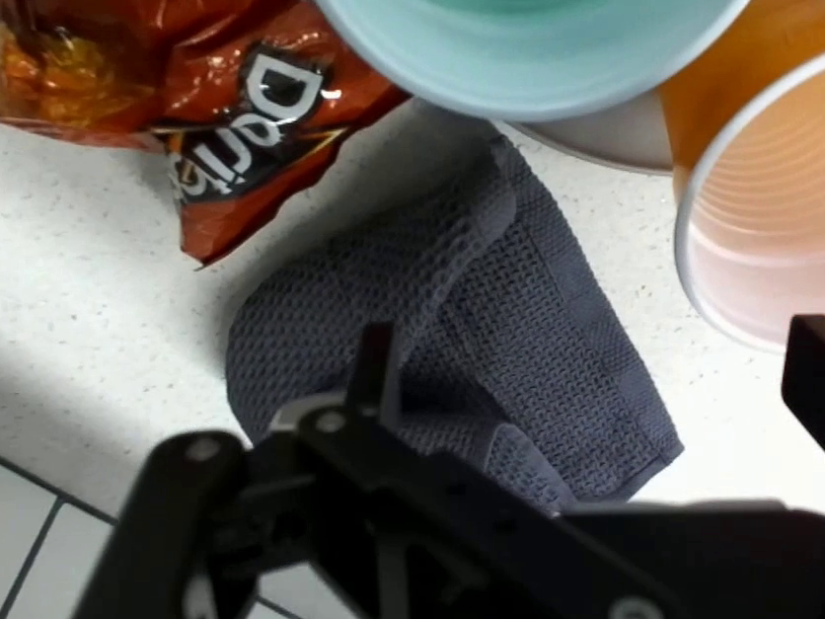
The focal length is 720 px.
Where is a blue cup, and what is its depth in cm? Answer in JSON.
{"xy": [526, 19], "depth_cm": 17.6}
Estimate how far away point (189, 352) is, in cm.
36.2
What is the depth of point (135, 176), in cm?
30.1
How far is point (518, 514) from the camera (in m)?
0.084
